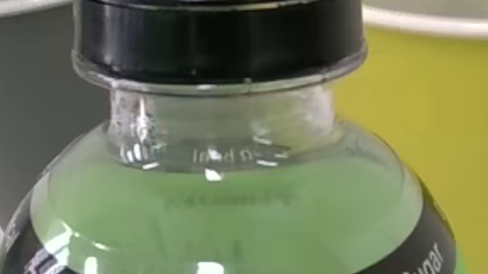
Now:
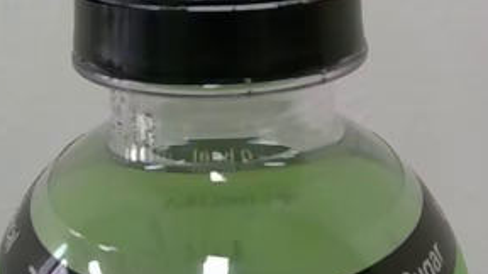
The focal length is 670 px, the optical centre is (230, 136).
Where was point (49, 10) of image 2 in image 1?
out of view
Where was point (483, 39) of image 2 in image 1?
out of view
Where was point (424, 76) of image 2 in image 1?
out of view
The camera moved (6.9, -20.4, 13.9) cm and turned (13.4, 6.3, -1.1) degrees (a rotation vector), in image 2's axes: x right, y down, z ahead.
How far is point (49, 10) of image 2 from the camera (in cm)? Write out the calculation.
In image 1: out of view, so can't triangulate
Depth by eye ≈ 20.1 cm
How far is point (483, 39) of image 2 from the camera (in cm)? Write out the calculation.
In image 1: out of view, so can't triangulate
Depth by eye ≈ 19.6 cm
